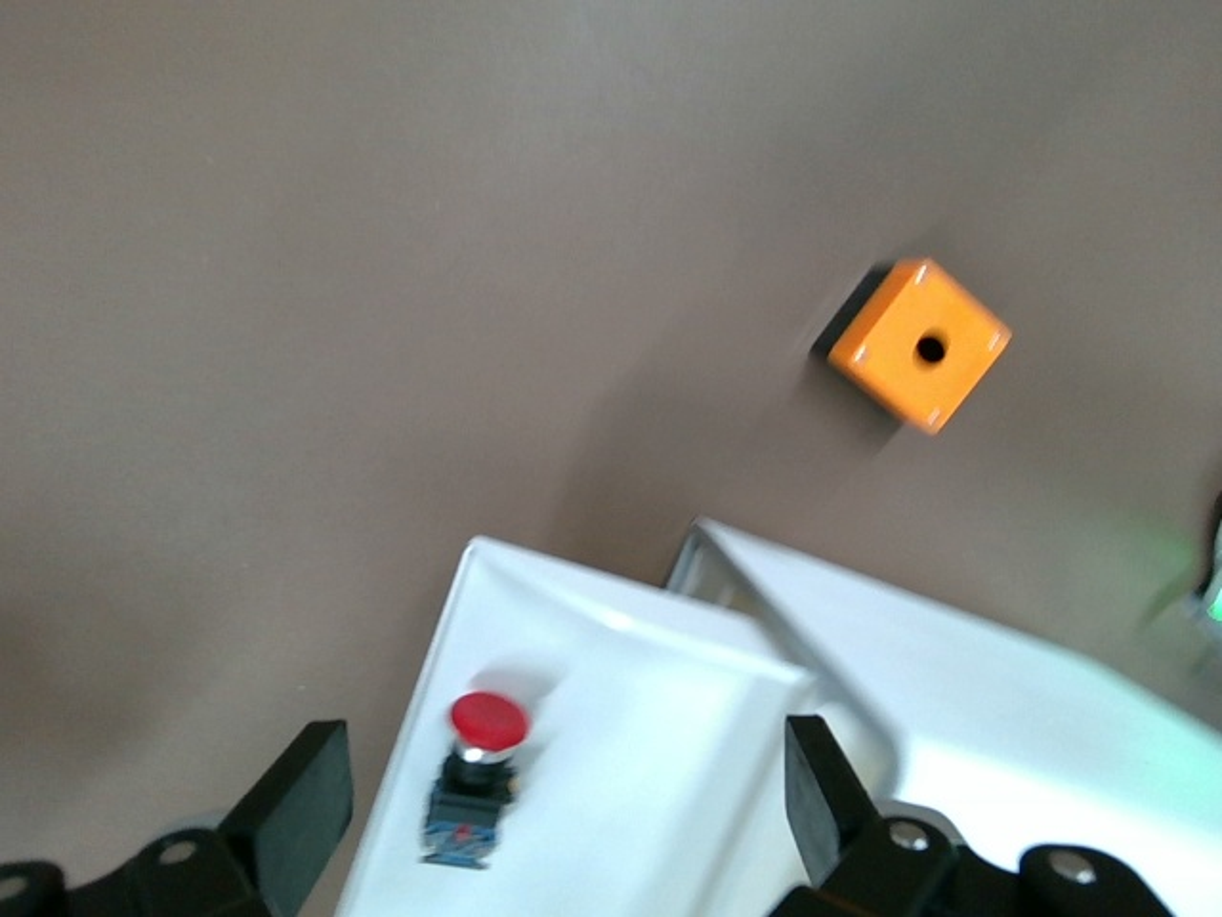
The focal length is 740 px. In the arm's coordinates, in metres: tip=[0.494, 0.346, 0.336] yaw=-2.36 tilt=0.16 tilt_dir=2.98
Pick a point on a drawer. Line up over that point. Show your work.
Drawer: at (575, 598)
Going straight down, the gripper lands at: (544, 427)
Gap right in the picture ≈ 0.010 m
Gap up in the picture ≈ -0.034 m
Picture right, in the arm's axes = (cos(yaw), sin(yaw)) = (cos(-2.36), sin(-2.36)) = (-0.710, -0.704)
Picture up, in the arm's axes = (-sin(yaw), cos(yaw)) = (0.704, -0.710)
Move = gap right · picture right + gap up · picture up = 0.010 · (-0.710, -0.704) + (-0.034) · (0.704, -0.710) = (-0.031, 0.017) m
Target = tip + move = (0.494, 0.346) + (-0.031, 0.017) = (0.463, 0.363) m
Distance to move = √((-0.031)² + 0.017²) = 0.035 m
Already lined up (within 0.02 m)? 0.035 ≥ 0.02, so no
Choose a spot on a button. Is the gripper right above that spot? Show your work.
Button: at (480, 770)
Going straight down, the gripper lands at: (544, 427)
Gap right in the picture ≈ -0.036 m
Gap up in the picture ≈ -0.122 m
Picture right, in the arm's axes = (cos(yaw), sin(yaw)) = (cos(-2.36), sin(-2.36)) = (-0.710, -0.704)
Picture up, in the arm's axes = (-sin(yaw), cos(yaw)) = (0.704, -0.710)
Move = gap right · picture right + gap up · picture up = -0.036 · (-0.710, -0.704) + (-0.122) · (0.704, -0.710) = (-0.060, 0.112) m
Target = tip + move = (0.494, 0.346) + (-0.060, 0.112) = (0.434, 0.458) m
Distance to move = √((-0.060)² + 0.112²) = 0.127 m
Lined up (within 0.02 m)? 0.127 ≥ 0.02, so no
